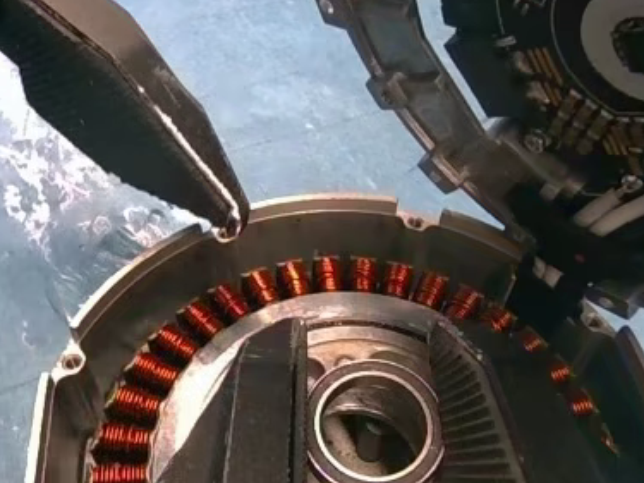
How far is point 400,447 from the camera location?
4.03 inches

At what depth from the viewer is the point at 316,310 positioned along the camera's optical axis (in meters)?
0.113

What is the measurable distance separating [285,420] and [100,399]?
0.049 m

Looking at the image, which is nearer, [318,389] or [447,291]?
[318,389]

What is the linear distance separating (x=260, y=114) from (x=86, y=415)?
10.3 centimetres

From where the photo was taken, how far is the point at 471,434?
0.261 ft

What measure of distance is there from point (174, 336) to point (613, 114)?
7.2 cm

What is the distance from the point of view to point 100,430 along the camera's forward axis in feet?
0.329

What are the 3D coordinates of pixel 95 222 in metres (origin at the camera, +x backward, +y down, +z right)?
(-0.156, -0.004, -0.053)

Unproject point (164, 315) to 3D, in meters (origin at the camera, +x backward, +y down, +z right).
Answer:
(-0.115, 0.013, -0.027)

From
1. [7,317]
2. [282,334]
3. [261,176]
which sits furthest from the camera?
[261,176]

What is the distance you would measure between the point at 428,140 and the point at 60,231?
0.089m

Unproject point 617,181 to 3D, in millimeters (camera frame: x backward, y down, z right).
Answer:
(-97, -8, 41)

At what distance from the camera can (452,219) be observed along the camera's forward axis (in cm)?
12.2

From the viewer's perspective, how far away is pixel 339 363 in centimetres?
10.4

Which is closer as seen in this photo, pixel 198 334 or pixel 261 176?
pixel 198 334

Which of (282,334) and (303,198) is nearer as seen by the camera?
(282,334)

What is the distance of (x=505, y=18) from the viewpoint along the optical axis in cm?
9.0

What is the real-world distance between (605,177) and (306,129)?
97mm

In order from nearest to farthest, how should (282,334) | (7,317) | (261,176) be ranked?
(282,334) < (7,317) < (261,176)

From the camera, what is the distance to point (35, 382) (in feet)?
0.423

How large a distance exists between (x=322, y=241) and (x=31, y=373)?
6.3 centimetres

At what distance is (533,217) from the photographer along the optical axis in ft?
0.352
